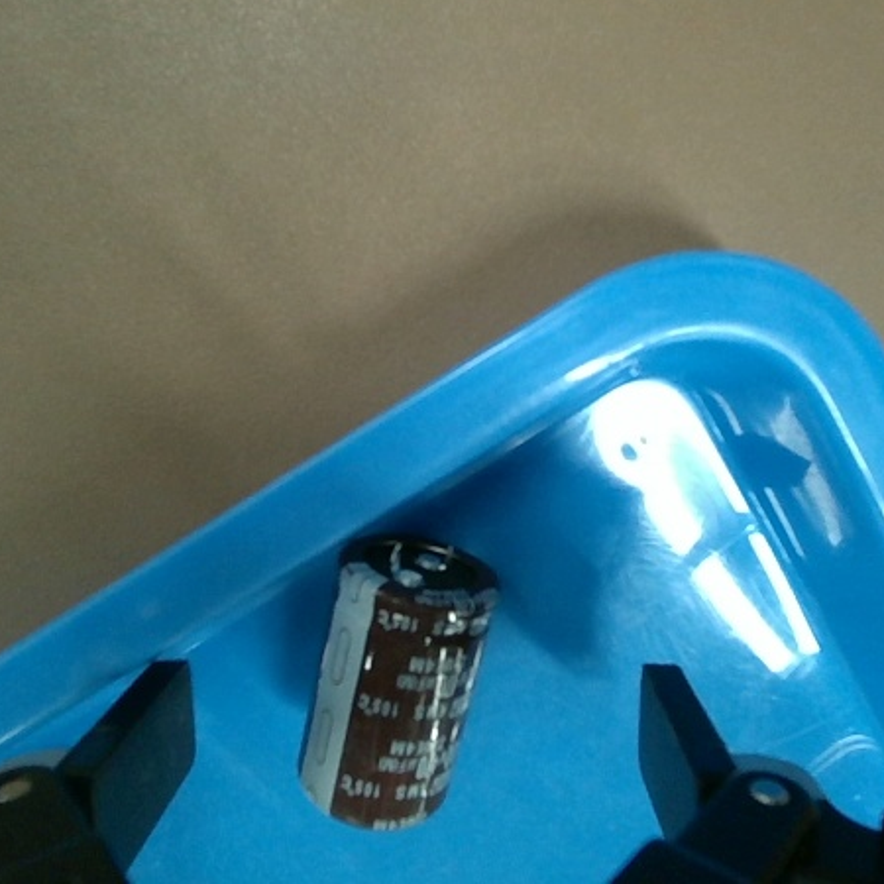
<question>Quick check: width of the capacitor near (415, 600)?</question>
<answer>0.027 m</answer>
